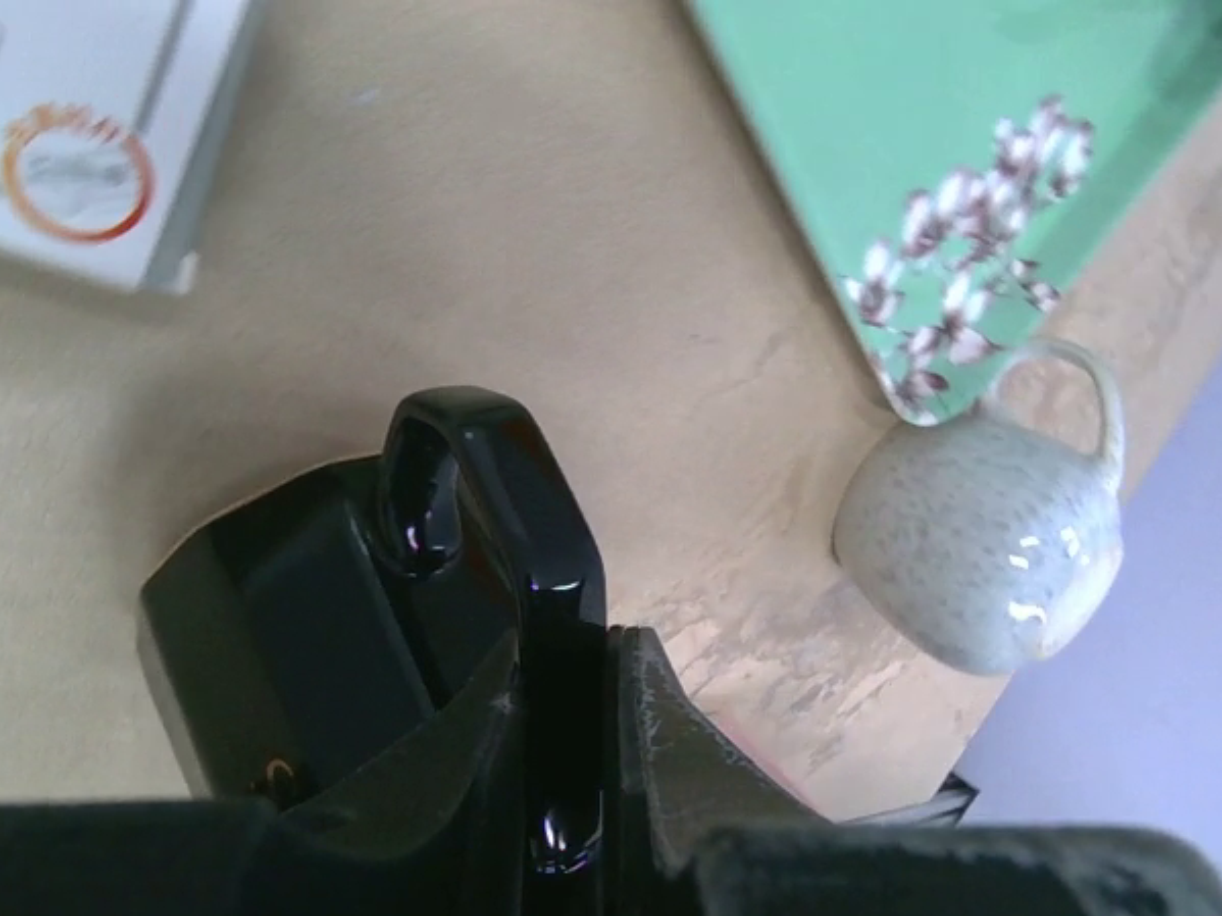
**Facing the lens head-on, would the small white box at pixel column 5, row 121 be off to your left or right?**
right

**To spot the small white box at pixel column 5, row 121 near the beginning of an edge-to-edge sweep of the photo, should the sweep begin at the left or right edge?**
left

